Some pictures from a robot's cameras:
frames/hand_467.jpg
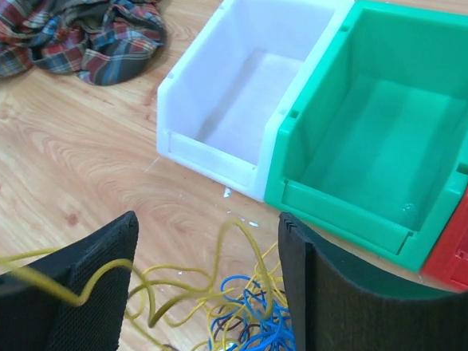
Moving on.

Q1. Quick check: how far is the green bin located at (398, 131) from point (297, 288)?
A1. 248 mm

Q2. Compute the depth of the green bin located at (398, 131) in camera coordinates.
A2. 311 mm

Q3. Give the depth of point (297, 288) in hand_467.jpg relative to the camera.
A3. 111 mm

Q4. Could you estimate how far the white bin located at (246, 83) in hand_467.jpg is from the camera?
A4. 381 mm

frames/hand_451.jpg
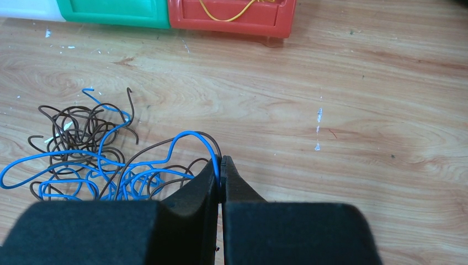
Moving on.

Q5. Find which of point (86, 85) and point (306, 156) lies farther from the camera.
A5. point (86, 85)

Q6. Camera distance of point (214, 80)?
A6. 247 mm

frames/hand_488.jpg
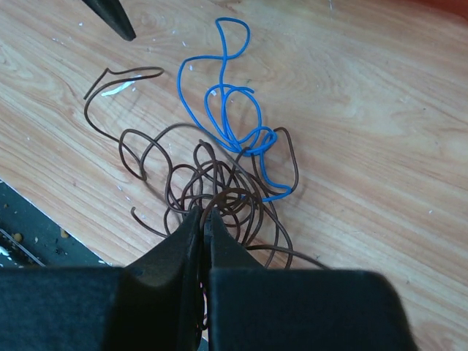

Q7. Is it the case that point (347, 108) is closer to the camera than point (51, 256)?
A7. yes

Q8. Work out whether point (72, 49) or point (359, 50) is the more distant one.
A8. point (72, 49)

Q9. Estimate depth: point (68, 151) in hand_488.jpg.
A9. 229 mm

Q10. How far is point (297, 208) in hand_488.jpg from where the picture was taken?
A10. 194 mm

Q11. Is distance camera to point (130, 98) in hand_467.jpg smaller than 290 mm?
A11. no

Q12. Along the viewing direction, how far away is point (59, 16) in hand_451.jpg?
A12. 253 mm

